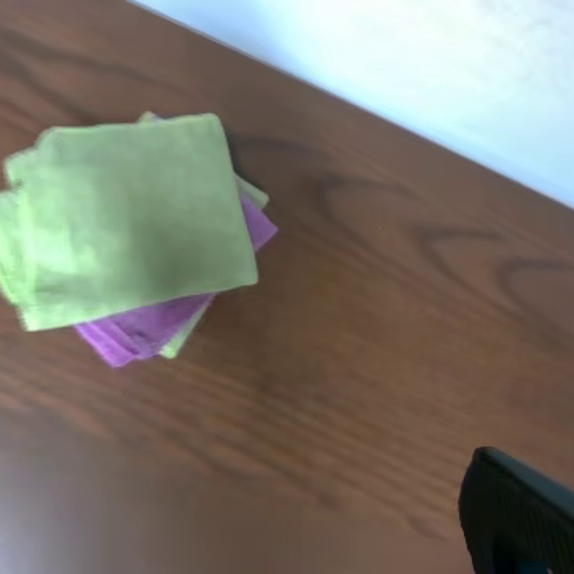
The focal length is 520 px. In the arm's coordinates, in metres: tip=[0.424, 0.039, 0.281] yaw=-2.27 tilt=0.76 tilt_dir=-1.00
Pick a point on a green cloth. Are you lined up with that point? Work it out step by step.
Green cloth: at (114, 233)
Where the gripper would land if it went straight down: (102, 439)
Offset right in the picture ~ -0.007 m, after correcting for the viewing angle (in raw pixels, the point is right of the landing spot)
Offset up in the picture ~ 0.122 m
Picture right, in the arm's axes = (cos(yaw), sin(yaw)) = (cos(-2.27), sin(-2.27)) = (-0.644, -0.765)
Picture up, in the arm's axes = (-sin(yaw), cos(yaw)) = (0.765, -0.644)
Move = offset right * picture right + offset up * picture up = -0.007 * (-0.644, -0.765) + 0.122 * (0.765, -0.644) = (0.098, -0.073) m
Target = tip + move = (0.424, 0.039) + (0.098, -0.073) = (0.522, -0.034) m
Length of the move = sqrt(0.098**2 + (-0.073)**2) = 0.122 m
Lined up (within 0.02 m)? 0.122 >= 0.02, so no
